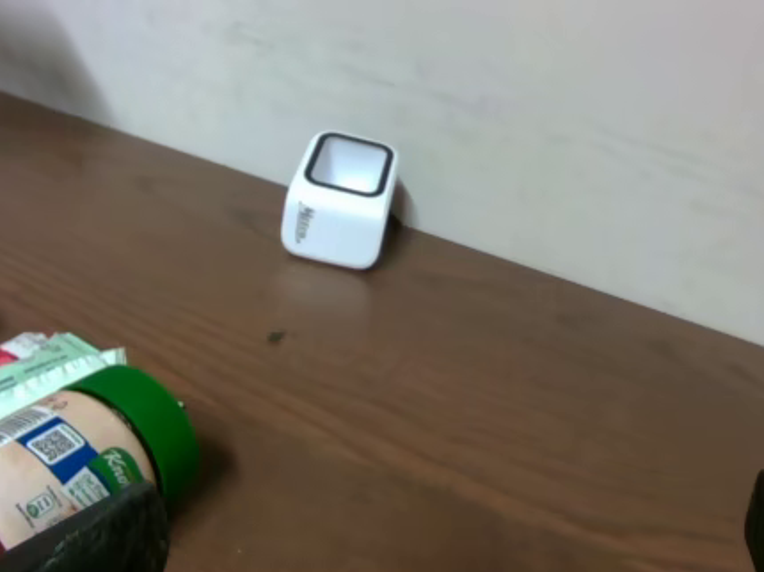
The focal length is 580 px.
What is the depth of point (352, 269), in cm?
50.9
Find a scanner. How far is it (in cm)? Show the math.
Position in the image: (342, 201)
Edges: (289, 187), (391, 211)
Apparent size = √((391 - 289)² + (211 - 187)²) = 105 px
Real size ≈ 8.5 cm
Depth = focal length × real size / apparent size = 580 × 8.5 / 105 = 47.0 cm
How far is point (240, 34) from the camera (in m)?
0.57
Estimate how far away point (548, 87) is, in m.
0.52
